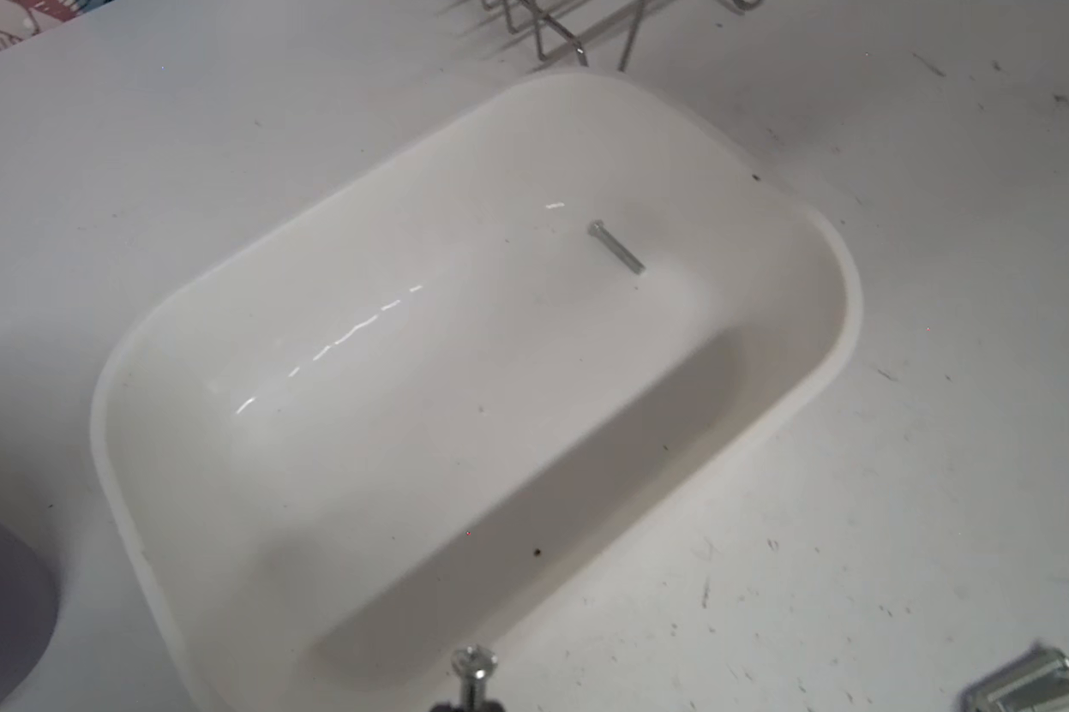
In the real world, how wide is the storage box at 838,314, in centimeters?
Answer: The width of the storage box at 838,314 is 16.8 cm.
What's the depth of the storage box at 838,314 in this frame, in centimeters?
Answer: From the lens, the storage box at 838,314 is about 18.8 cm away.
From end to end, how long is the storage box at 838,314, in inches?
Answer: The overall length of the storage box at 838,314 works out to 9.6 in.
